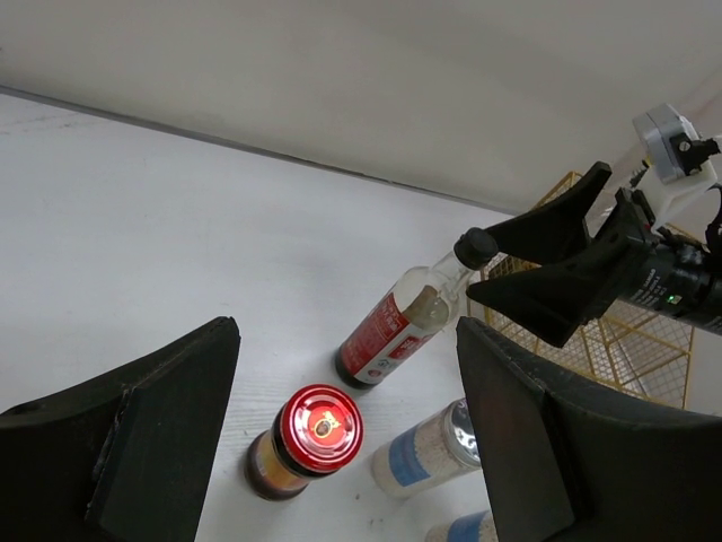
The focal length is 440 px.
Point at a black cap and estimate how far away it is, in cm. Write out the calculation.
Location: (475, 248)
Edges: (461, 262), (490, 233)
Size in pixels = √((490 − 461)² + (262 − 233)²) = 41 px
Actual size ≈ 3.4 cm
Distance = focal length × actual size ÷ size in pixels = 440 × 3.4 ÷ 41 = 36.5 cm
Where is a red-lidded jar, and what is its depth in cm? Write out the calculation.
Location: (314, 437)
Edges: (275, 420), (333, 472)
Size in pixels = √((333 − 275)² + (472 − 420)²) = 78 px
Actual size ≈ 5.7 cm
Distance = focal length × actual size ÷ size in pixels = 440 × 5.7 ÷ 78 = 32.2 cm
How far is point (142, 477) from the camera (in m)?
0.082
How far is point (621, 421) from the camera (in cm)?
6.1
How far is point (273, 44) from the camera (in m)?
0.564
